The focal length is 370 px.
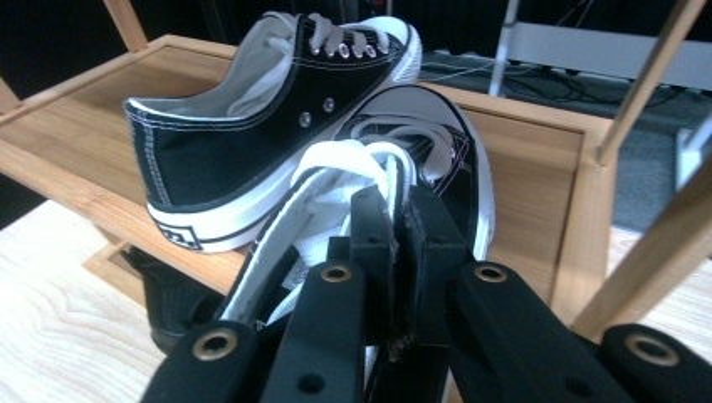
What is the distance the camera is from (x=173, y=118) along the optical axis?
149mm

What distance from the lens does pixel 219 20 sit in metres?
1.339

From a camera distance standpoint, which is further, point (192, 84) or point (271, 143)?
point (192, 84)

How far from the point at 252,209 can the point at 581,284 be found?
0.159m

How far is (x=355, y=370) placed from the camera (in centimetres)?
5.0

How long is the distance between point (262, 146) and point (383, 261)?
12.2 centimetres

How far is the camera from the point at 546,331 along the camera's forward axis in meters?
0.056

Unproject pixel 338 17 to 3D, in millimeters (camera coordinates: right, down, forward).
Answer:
(-61, -665, 1319)

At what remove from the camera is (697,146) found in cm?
133.3

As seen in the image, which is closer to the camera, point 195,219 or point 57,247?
point 195,219

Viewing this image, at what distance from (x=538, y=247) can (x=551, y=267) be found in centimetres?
1.3

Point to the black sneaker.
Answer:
[403, 168]

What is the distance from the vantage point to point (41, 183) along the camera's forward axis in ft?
0.794

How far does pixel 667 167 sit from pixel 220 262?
169.6cm

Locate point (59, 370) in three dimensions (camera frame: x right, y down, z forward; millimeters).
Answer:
(-281, 161, 345)

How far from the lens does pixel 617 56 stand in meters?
1.344

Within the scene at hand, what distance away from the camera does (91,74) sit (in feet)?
1.177
